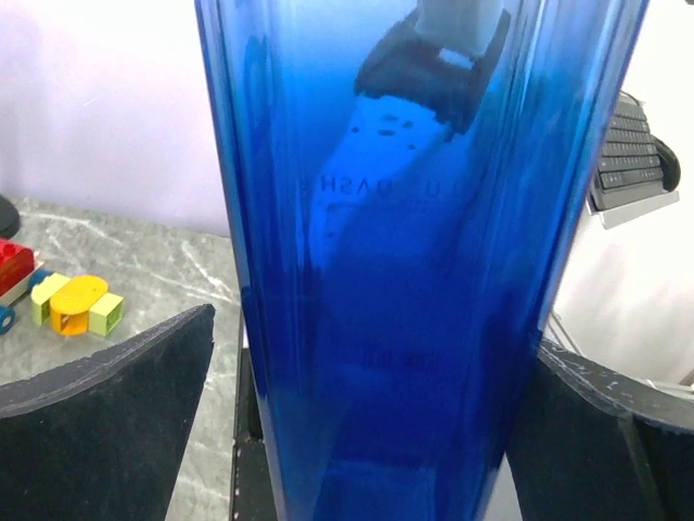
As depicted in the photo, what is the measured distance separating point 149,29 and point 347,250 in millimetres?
615

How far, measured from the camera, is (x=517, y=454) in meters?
0.115

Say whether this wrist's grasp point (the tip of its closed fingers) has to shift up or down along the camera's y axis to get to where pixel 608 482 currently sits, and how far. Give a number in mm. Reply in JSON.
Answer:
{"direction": "down", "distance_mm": 18}

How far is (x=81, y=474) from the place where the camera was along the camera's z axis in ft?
0.271

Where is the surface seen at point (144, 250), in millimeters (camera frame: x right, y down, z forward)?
(-272, -14, 642)

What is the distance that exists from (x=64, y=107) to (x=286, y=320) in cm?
66.5

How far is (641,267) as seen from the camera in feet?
3.430

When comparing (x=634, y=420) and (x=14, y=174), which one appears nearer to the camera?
(x=634, y=420)

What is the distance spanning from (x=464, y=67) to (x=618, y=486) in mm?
69

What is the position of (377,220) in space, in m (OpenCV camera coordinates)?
(0.006, -0.007, 0.086)

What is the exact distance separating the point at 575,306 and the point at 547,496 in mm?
1086

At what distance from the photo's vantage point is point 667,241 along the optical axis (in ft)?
3.320

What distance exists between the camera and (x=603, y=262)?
101.3 centimetres

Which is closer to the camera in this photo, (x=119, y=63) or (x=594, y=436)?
(x=594, y=436)

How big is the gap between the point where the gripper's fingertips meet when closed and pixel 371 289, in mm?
56

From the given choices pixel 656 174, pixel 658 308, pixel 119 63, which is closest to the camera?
pixel 119 63

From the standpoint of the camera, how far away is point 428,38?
0.222 feet

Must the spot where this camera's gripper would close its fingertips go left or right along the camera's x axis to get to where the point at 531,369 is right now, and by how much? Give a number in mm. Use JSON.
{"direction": "right", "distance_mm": 42}

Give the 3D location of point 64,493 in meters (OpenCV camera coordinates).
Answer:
(-0.046, 0.038, 0.078)

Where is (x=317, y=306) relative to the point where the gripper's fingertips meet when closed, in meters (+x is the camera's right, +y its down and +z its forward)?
(-0.006, -0.009, -0.052)

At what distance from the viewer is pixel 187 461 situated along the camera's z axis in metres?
0.429

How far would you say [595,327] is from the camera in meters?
1.123

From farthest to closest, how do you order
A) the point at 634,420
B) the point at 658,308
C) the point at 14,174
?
the point at 658,308, the point at 14,174, the point at 634,420

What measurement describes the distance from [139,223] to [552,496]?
0.686 meters

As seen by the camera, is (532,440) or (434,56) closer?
(434,56)

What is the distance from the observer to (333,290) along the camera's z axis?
0.314 feet

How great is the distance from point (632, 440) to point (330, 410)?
6.3 centimetres
